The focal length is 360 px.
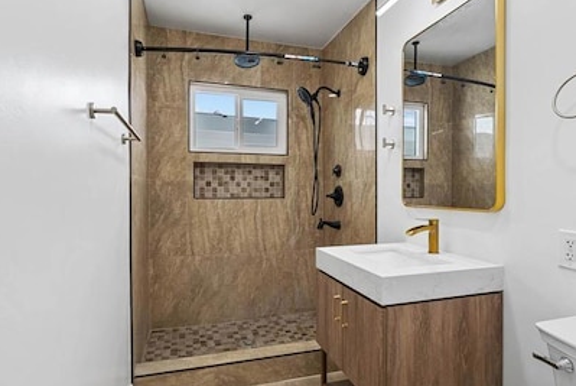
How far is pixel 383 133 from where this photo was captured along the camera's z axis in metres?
2.21

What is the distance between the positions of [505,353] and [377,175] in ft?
3.98

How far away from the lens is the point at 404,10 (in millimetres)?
1995

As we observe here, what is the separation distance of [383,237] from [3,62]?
6.60 ft

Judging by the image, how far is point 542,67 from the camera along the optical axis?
48.9 inches

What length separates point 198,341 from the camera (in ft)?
8.61

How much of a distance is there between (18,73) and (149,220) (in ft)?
7.32

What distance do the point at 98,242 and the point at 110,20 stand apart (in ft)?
2.95

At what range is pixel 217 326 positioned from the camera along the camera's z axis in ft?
9.67

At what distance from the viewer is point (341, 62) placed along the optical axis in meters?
2.50

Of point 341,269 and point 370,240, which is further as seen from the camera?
point 370,240

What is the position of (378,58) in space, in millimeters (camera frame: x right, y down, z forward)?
(592, -867, 2278)

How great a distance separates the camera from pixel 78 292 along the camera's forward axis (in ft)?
3.47

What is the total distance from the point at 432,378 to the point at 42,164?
1.41m

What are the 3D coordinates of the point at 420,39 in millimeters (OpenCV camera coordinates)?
(701, -803, 1846)

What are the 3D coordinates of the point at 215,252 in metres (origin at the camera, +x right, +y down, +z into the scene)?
(-0.60, 0.49, 3.00)

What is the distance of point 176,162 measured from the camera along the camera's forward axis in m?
2.87

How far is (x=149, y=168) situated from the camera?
9.19 feet

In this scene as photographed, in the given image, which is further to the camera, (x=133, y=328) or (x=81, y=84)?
(x=133, y=328)

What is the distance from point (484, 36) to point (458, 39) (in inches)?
6.4

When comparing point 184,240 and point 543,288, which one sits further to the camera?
point 184,240

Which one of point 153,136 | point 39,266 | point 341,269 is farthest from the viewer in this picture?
point 153,136

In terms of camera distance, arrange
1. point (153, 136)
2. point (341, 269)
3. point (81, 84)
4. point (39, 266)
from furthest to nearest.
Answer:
point (153, 136), point (341, 269), point (81, 84), point (39, 266)
